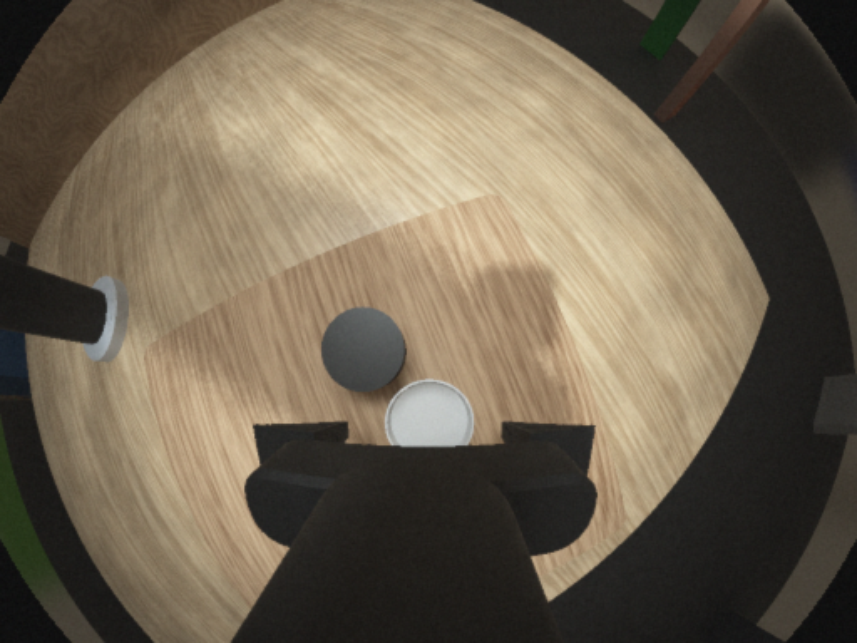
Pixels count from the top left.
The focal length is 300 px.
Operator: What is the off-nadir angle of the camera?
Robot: Roughly 10°
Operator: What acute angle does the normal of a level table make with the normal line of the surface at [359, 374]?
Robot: Roughly 0°
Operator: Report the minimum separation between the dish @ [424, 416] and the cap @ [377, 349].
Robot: Roughly 7 mm
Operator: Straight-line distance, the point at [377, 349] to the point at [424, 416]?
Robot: Roughly 53 mm
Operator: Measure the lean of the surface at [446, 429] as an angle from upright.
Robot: Roughly 90°
